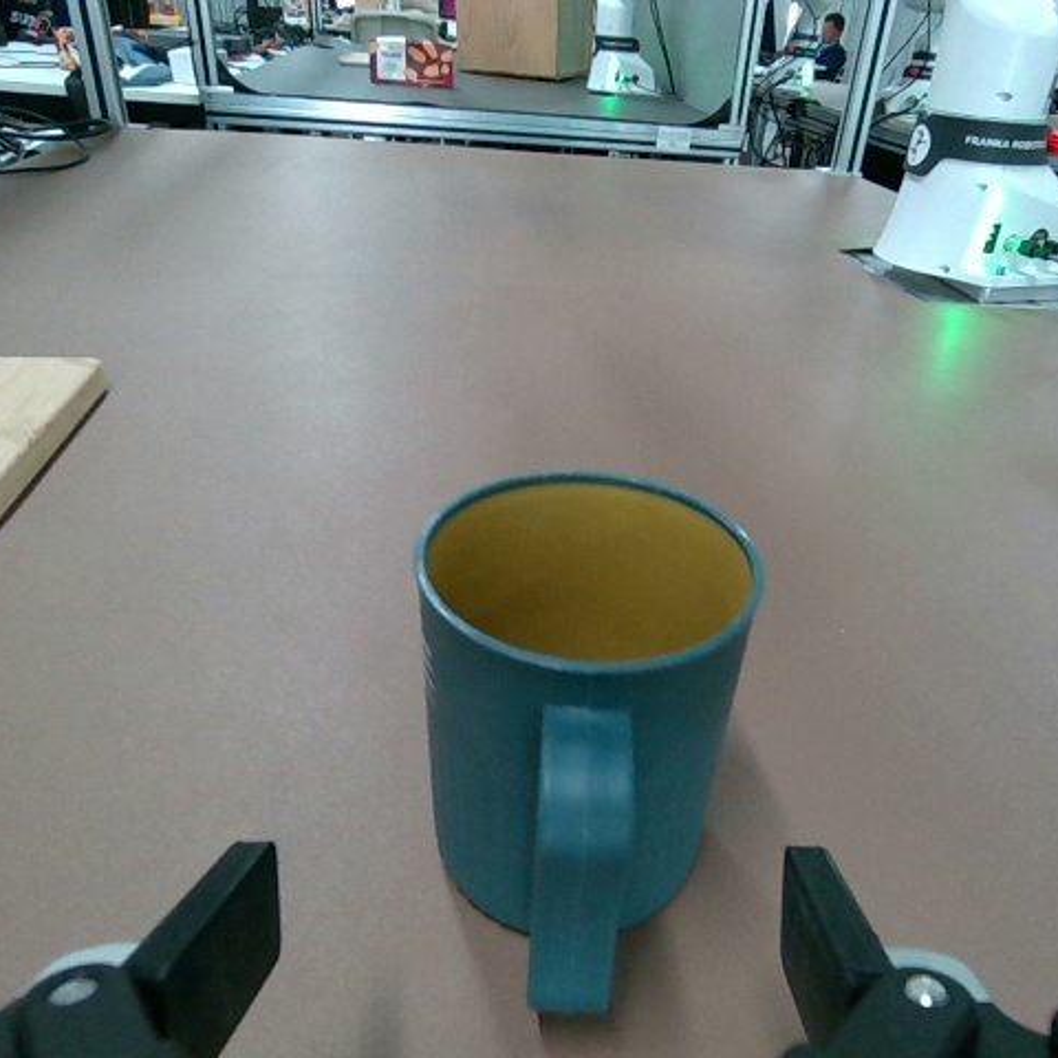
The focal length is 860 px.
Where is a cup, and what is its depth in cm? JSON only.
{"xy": [591, 600], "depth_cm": 24.6}
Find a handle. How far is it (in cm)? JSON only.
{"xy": [583, 854], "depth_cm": 15.7}
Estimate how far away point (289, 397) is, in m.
0.496
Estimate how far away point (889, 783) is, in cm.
27.3
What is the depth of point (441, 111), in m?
1.829
